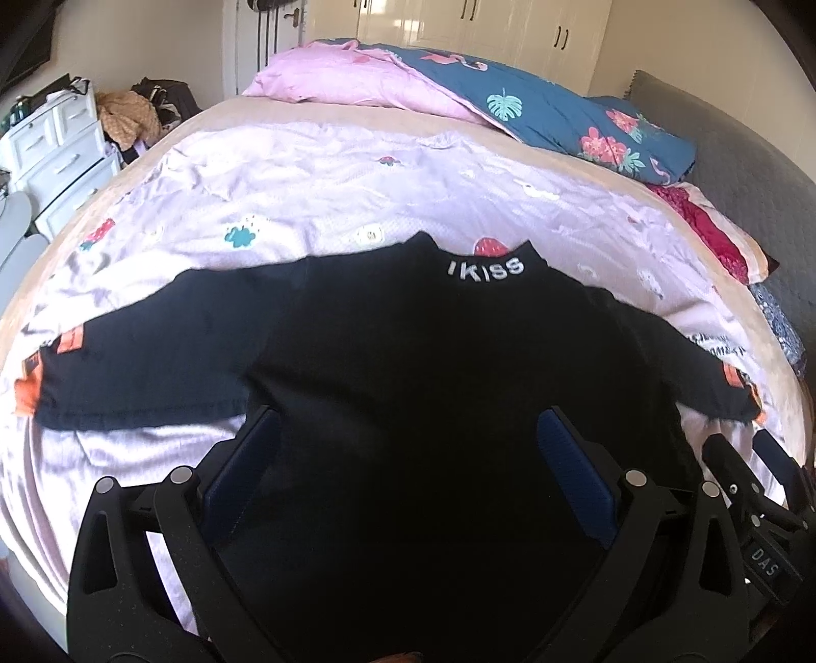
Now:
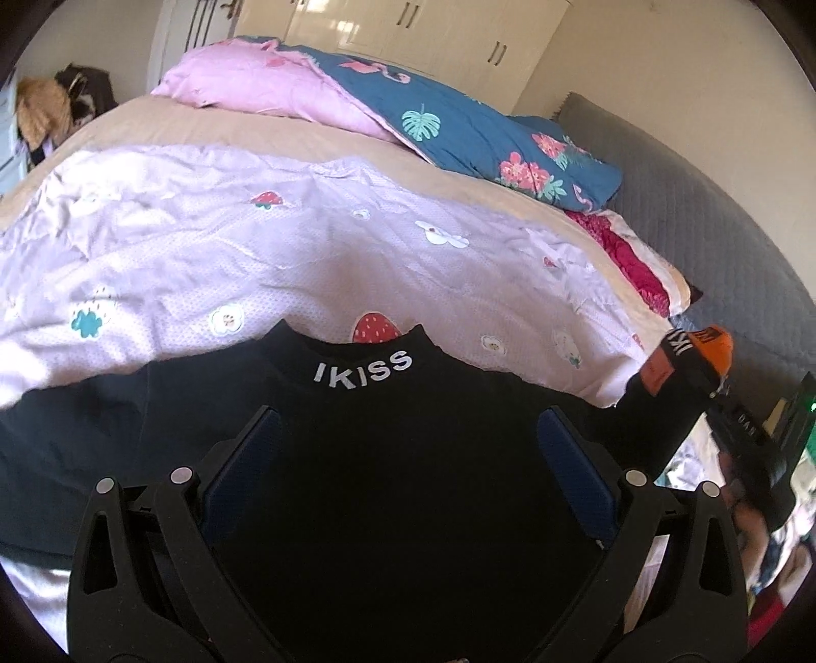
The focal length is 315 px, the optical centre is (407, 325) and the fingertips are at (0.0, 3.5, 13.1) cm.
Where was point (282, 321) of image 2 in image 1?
[420, 232]
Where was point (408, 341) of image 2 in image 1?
[520, 253]
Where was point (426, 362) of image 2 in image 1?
[535, 270]
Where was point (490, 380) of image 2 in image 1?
[588, 293]
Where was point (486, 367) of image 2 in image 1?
[584, 283]
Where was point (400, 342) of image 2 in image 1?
[514, 253]
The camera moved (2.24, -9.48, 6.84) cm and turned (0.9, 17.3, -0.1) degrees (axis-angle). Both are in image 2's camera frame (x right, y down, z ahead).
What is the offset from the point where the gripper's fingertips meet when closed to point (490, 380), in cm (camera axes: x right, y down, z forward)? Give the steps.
Match in image 1: (588, 293)
Lens distortion: too large to triangulate
Depth ~ 32.0 cm
Right of the camera ~ 8.7 cm
Down from the camera ~ 5.9 cm
From the fingertips = (right, down, depth) - fingertips = (8.7, 5.9, 32.0) - (0.0, 3.5, 13.1) = (8.7, 2.4, 18.9) cm
If I closed now, would that point be between the fingertips? no
